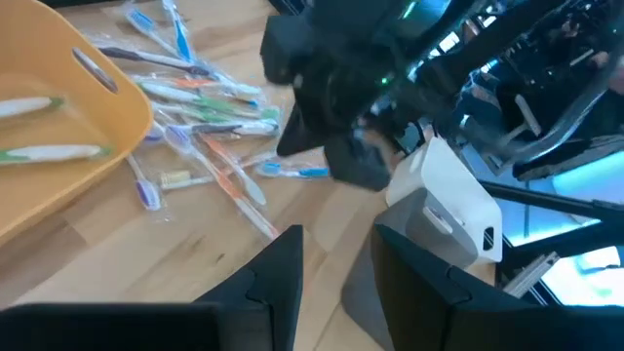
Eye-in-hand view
Query: in the photo, does the orange tray seen at <102, 117> have to go down or up to get to the toothbrush seen at <254, 191>?
Result: Down
Query: Would a person carrying the toothbrush seen at <254, 191> over to the orange tray seen at <102, 117> have to move it toward the right or the left side of the photo?
Result: Left
